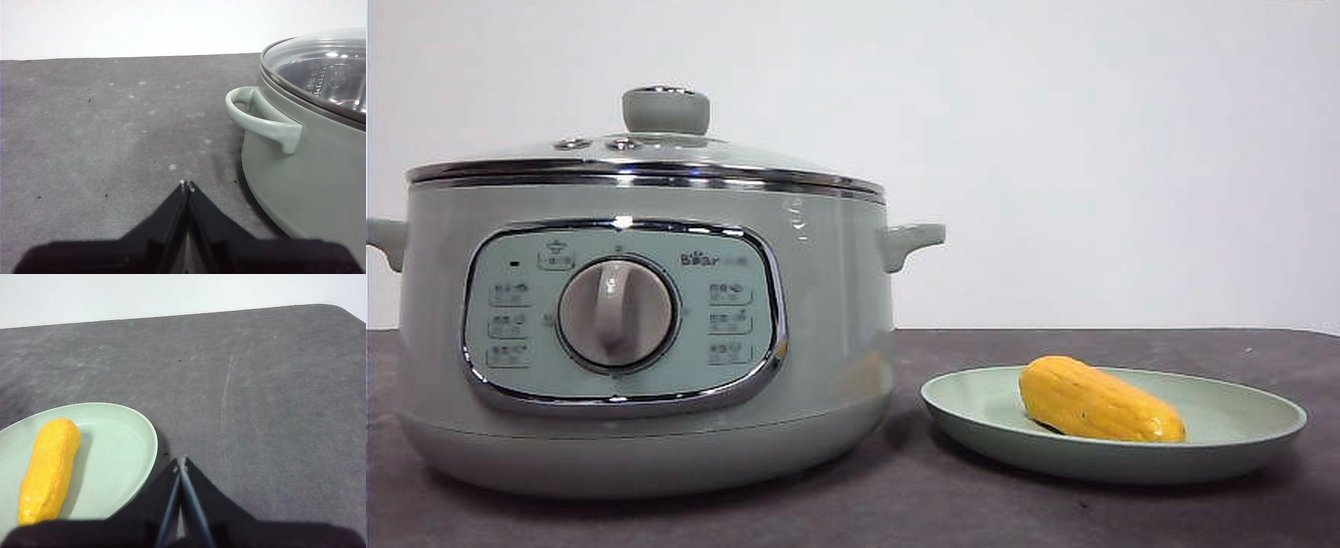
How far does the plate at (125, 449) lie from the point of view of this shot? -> 0.316 m.
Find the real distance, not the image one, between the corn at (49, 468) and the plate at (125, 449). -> 0.083 m.
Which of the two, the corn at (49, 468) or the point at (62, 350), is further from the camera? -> The point at (62, 350).
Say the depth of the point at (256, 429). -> 0.335 m.
